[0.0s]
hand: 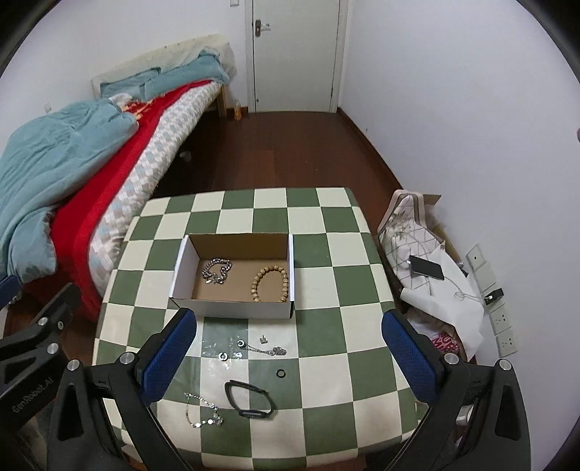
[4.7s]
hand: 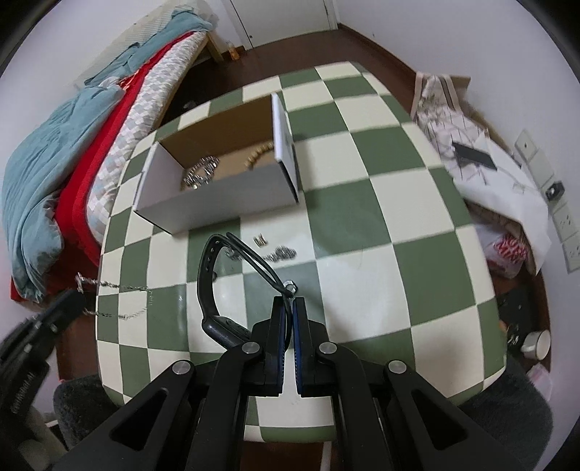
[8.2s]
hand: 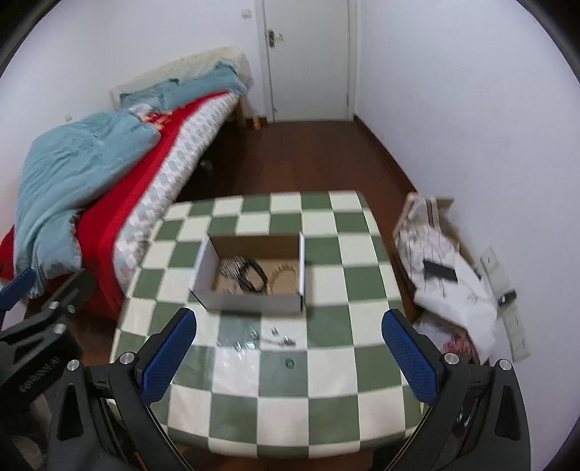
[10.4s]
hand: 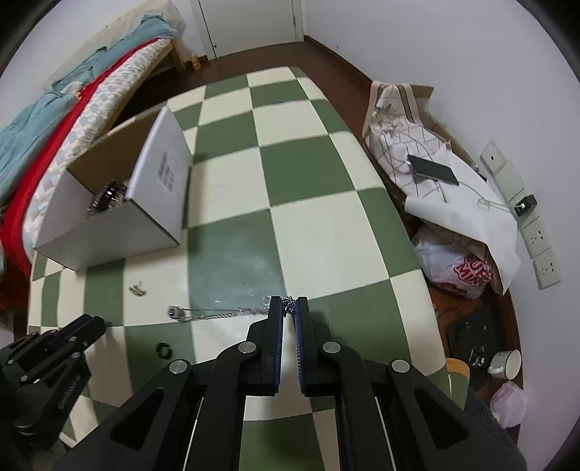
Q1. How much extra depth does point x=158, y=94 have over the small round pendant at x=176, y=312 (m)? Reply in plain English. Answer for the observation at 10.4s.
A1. It's 1.089m farther away.

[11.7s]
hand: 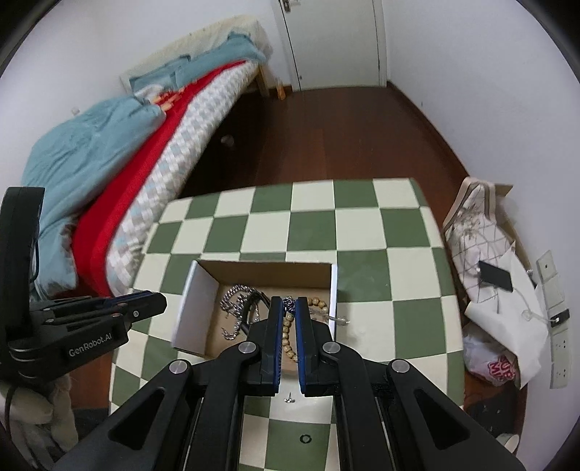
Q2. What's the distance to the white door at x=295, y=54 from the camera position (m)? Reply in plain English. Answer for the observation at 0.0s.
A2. 1.493m from the camera.

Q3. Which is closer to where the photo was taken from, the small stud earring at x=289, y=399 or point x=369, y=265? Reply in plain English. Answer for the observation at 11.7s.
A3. The small stud earring at x=289, y=399, by the look of it.

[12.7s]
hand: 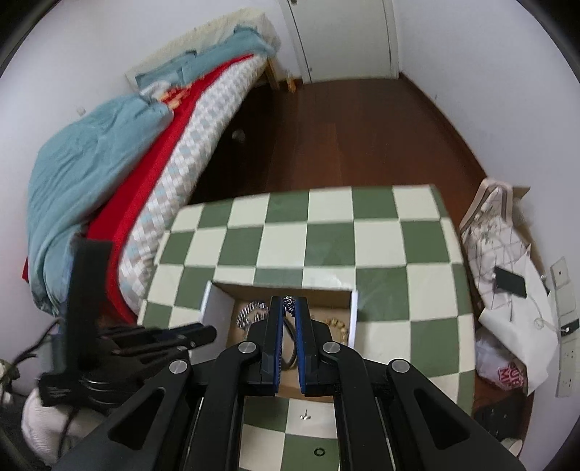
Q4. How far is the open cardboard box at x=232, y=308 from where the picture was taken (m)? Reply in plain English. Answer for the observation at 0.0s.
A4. About 0.297m from the camera.

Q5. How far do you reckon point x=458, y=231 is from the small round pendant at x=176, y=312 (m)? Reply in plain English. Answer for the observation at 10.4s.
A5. Straight line: 0.492m.

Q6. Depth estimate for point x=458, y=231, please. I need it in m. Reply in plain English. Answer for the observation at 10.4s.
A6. Roughly 0.361m.

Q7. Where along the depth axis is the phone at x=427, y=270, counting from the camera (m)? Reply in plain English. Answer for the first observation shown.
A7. Somewhere near 0.660m.

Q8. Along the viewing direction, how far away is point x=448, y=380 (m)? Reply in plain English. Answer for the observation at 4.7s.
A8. The depth is 0.134m.

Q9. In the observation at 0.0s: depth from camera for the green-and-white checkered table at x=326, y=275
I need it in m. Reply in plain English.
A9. Maybe 0.386m.

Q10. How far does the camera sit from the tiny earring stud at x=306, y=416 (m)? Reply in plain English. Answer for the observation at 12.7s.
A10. 0.215m or so.

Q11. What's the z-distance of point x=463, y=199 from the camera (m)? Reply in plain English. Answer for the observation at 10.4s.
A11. About 0.404m from the camera.

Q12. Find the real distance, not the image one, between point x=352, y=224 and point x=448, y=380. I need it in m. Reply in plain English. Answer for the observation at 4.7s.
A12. Approximately 0.179m.

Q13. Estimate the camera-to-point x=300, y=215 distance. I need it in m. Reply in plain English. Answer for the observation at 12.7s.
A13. That's 0.366m.

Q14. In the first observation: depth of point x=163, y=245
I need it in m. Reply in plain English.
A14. About 0.415m.

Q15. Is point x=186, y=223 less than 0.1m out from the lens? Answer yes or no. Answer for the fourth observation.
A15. No

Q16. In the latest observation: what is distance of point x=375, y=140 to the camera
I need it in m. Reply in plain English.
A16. 1.049m.

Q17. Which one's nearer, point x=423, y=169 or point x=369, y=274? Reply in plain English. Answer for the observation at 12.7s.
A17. Point x=369, y=274 is in front.

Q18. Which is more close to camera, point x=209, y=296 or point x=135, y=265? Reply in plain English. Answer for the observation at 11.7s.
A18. Point x=209, y=296, I think.

